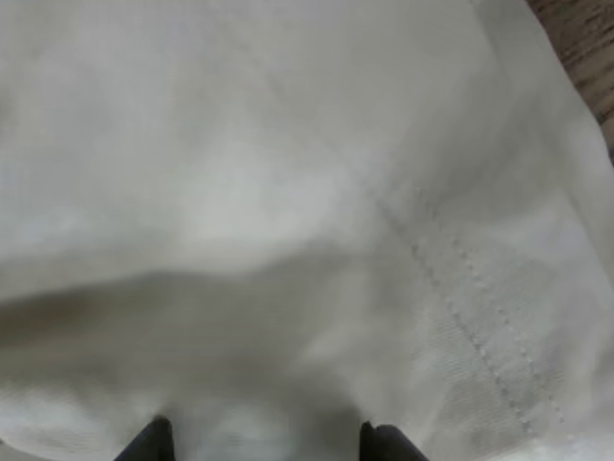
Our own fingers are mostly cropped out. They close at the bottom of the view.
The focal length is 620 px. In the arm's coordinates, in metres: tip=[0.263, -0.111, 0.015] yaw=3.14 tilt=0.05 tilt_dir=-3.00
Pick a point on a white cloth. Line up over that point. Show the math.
White cloth: at (142, 155)
Where the gripper would land: (276, 356)
Offset right in the image ≈ -0.022 m
Offset up in the image ≈ 0.039 m
Image right, in the arm's axes = (cos(yaw), sin(yaw)) = (cos(3.14), sin(3.14)) = (-1.000, 0.002)
Image up, in the arm's axes = (-sin(yaw), cos(yaw)) = (-0.002, -1.000)
Move = offset right × image right + offset up × image up = -0.022 × (-1.000, 0.002) + 0.039 × (-0.002, -1.000) = (0.022, -0.039) m
New position = tip + move = (0.263, -0.111) + (0.022, -0.039) = (0.285, -0.150) m
Distance to move = √(0.022² + (-0.039)²) = 0.045 m
Lined up before moving (within 0.02 m)? 0.045 ≥ 0.02, so no
